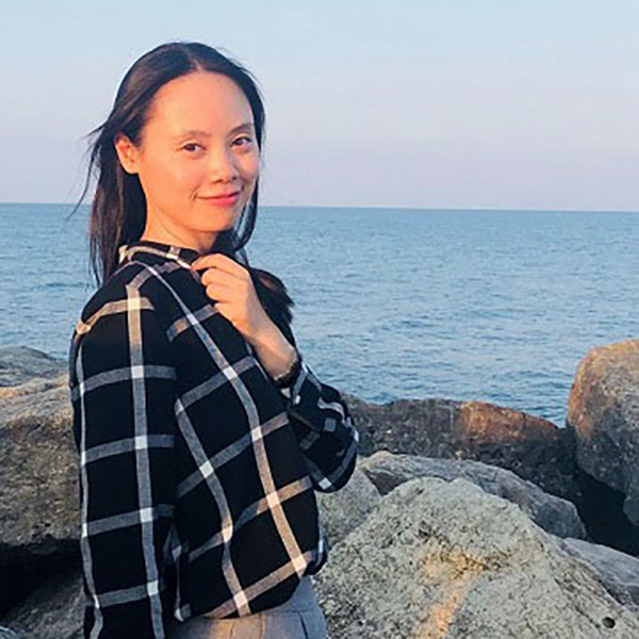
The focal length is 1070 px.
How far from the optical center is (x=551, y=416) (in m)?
22.9

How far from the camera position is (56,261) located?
75.2 meters

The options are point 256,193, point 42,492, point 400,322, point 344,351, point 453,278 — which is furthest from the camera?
point 453,278

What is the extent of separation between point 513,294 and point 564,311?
9649 millimetres

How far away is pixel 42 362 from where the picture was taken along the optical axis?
1251 centimetres

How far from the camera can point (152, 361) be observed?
218 centimetres

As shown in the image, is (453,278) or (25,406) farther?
(453,278)

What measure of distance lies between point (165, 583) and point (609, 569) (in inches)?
183

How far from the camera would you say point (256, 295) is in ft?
8.30

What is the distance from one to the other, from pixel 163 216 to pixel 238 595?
892mm

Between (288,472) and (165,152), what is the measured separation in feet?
2.57

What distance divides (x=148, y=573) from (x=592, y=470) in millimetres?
9240

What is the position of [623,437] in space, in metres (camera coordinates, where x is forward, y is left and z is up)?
(10.26, -2.93, -1.13)

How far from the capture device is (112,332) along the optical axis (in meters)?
2.20

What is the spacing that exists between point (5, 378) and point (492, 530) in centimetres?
653

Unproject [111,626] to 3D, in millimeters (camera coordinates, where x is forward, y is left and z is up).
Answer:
(2123, 415, -612)

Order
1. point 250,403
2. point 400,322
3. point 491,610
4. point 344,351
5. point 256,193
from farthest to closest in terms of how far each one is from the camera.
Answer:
point 400,322 > point 344,351 > point 491,610 > point 256,193 > point 250,403

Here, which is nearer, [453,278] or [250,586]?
[250,586]

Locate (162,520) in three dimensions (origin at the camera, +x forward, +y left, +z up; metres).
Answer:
(2.17, 0.32, -0.41)

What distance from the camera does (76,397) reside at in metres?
2.21

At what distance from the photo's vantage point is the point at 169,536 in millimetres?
2242

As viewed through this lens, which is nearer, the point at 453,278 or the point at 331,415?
the point at 331,415

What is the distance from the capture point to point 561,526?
8234 mm
